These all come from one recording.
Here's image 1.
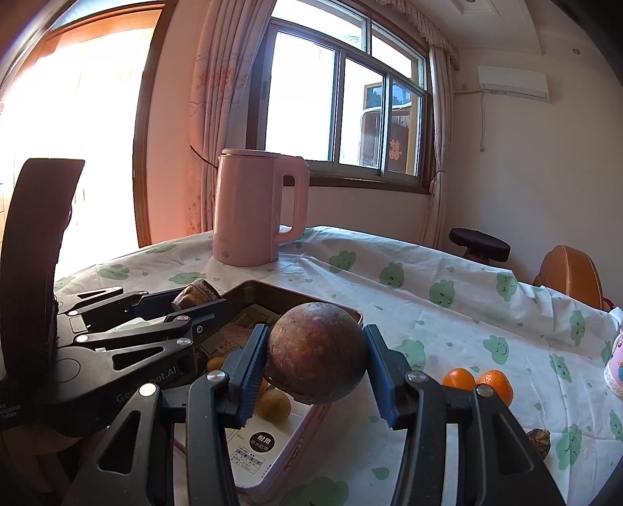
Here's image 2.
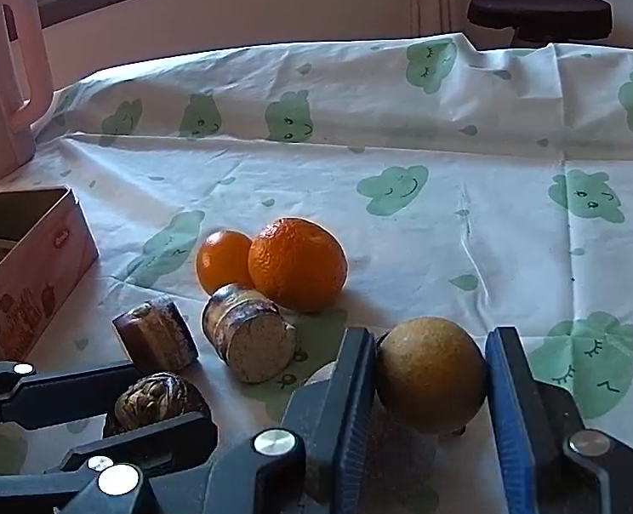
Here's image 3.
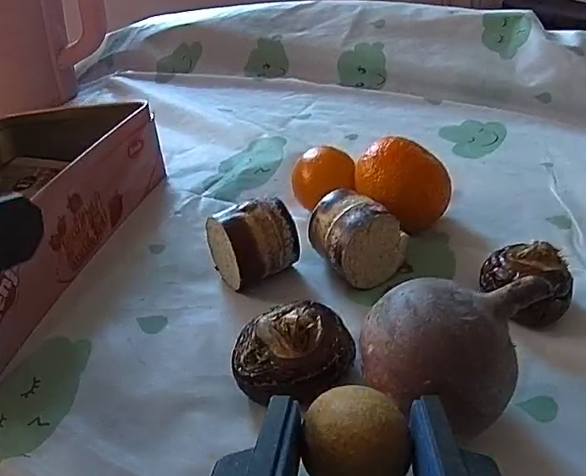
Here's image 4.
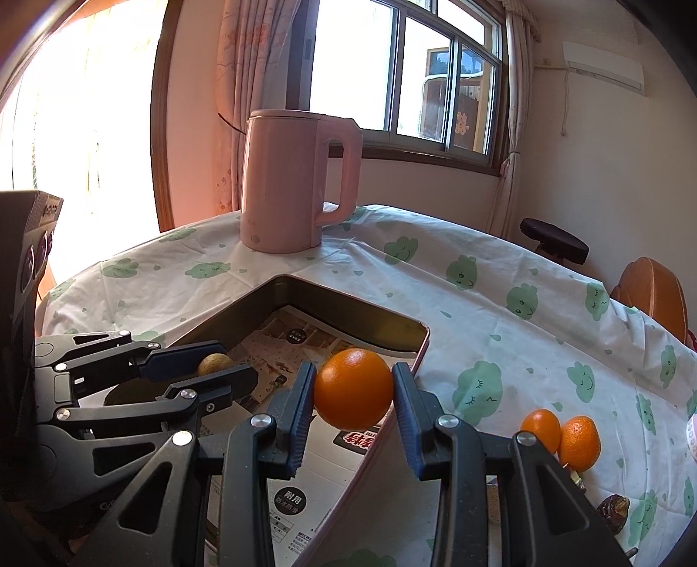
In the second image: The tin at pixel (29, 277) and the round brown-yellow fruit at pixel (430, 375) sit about 240 mm from each other.
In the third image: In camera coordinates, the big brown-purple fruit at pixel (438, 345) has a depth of 127 mm.
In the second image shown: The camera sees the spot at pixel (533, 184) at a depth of 310 mm.
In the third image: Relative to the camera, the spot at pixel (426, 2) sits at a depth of 2104 mm.
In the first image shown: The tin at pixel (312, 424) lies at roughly 135 mm from the camera.
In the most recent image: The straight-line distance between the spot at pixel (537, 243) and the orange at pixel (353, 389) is 2242 mm.
